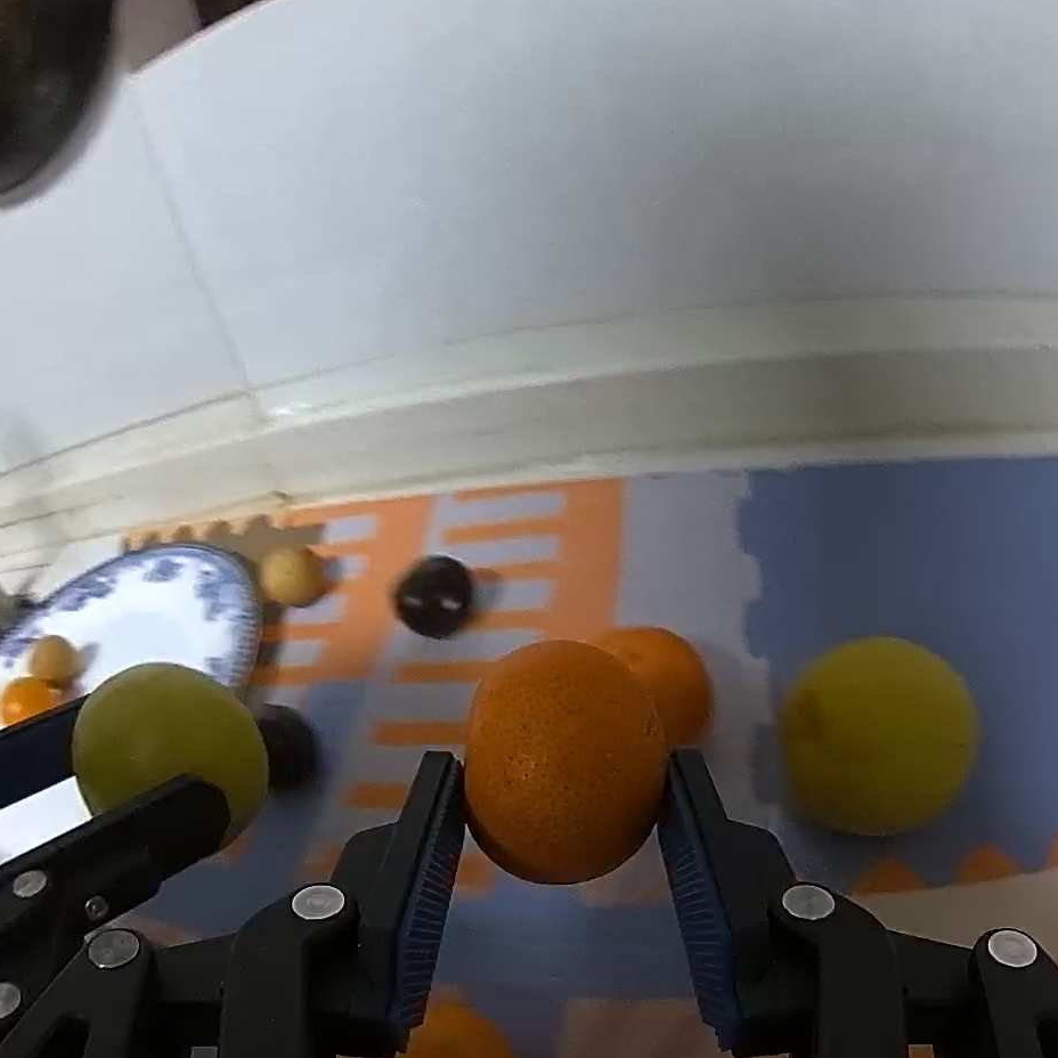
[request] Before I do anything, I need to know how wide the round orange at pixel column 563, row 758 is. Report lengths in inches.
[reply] 1.3
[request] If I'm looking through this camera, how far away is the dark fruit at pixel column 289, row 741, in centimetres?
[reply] 20.4
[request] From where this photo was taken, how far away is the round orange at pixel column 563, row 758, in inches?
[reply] 4.0
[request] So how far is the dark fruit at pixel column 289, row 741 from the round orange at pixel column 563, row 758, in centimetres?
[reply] 13.5
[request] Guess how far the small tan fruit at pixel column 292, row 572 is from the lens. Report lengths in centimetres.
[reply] 27.3
